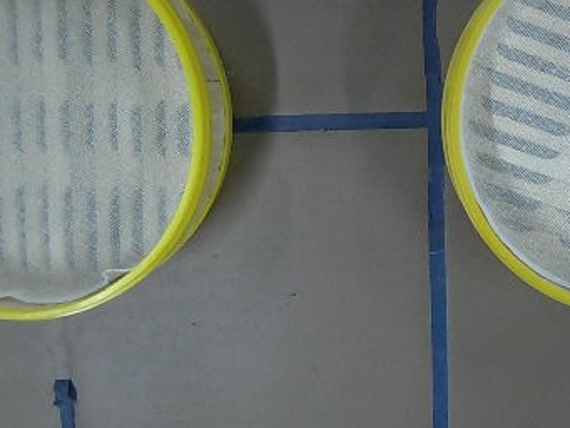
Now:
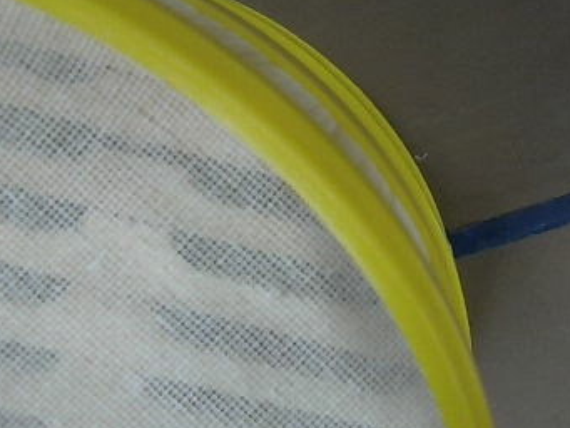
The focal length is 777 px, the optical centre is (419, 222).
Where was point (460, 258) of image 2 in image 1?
[237, 133]
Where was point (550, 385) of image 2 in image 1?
[271, 217]
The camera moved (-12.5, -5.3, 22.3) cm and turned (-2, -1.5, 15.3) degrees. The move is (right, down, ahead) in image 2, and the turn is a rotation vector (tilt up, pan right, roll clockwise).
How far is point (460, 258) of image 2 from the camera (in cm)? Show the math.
Match in image 1: (237, 133)
Lens distortion: small
Corrected for the turn = (237, 133) rotated by (2, 1.5, -15.3) degrees = (237, 155)
Disparity in x = 237 - 460 = -223 px
Pixels from centre = 237 - 419 = -182 px
Depth = (focal length · move right - pixels from centre · move ahead) / disparity = (777 · (-12.5) - (-182) · 22.3) / (-223) = (-9712.5 - (-4058.6)) / (-223) = -5653.9 / (-223) = 25.4 cm
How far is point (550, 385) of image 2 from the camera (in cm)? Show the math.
Match in image 1: (271, 217)
Lens distortion: small
Corrected for the turn = (271, 217) rotated by (2, 1.5, -15.3) degrees = (292, 227)
Disparity in x = 292 - 550 = -258 px
Pixels from centre = 292 - 419 = -127 px
Depth = (focal length · move right - pixels from centre · move ahead) / disparity = (777 · (-12.5) - (-127) · 22.3) / (-258) = (-9712.5 - (-2832.1)) / (-258) = -6880.4 / (-258) = 26.7 cm
